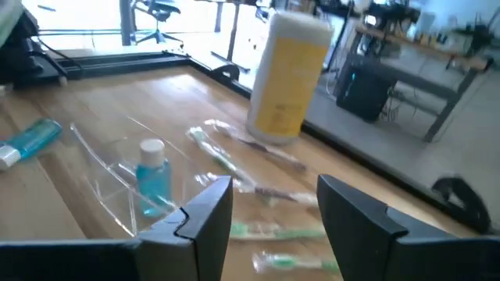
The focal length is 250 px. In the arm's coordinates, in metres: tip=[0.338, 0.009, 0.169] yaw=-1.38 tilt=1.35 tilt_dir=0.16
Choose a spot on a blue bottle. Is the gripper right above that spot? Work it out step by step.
Blue bottle: at (26, 144)
Spot straight below the gripper: below the image
Gap right in the image ≈ -0.286 m
Gap up in the image ≈ 0.186 m
Image right, in the arm's axes = (cos(yaw), sin(yaw)) = (cos(-1.38), sin(-1.38)) = (0.190, -0.982)
Image up, in the arm's axes = (-sin(yaw), cos(yaw)) = (0.982, 0.190)
Move = gap right × image right + gap up × image up = -0.286 × (0.190, -0.982) + 0.186 × (0.982, 0.190) = (0.128, 0.316) m
New position = tip + move = (0.338, 0.009) + (0.128, 0.316) = (0.466, 0.325) m
Length of the move = √(0.128² + 0.316²) = 0.341 m
Lined up (within 0.02 m)? 0.341 ≥ 0.02, so no
